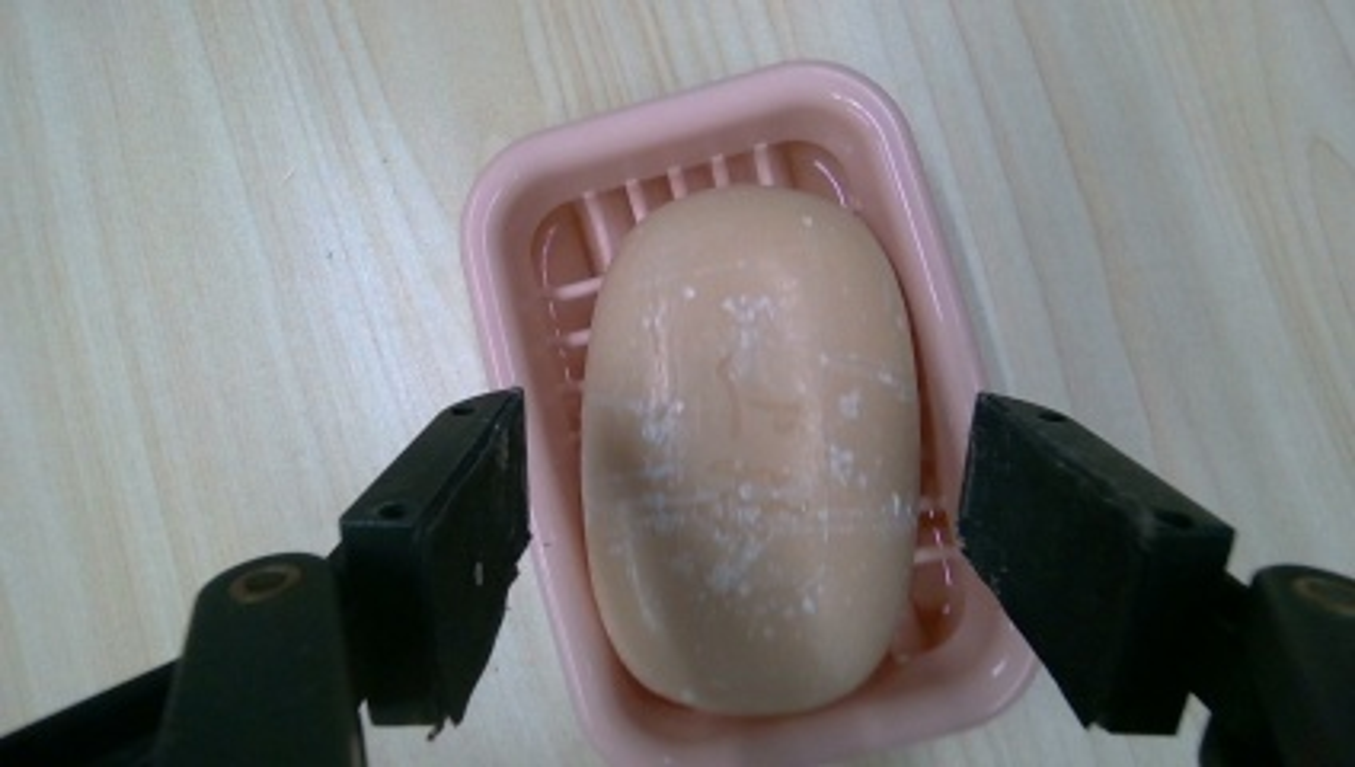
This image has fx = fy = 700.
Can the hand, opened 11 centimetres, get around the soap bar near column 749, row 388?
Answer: Yes
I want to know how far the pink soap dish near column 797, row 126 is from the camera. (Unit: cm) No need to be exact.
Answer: 13 centimetres
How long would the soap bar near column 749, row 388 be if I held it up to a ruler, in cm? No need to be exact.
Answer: 9 centimetres
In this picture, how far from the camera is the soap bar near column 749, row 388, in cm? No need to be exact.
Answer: 11 centimetres
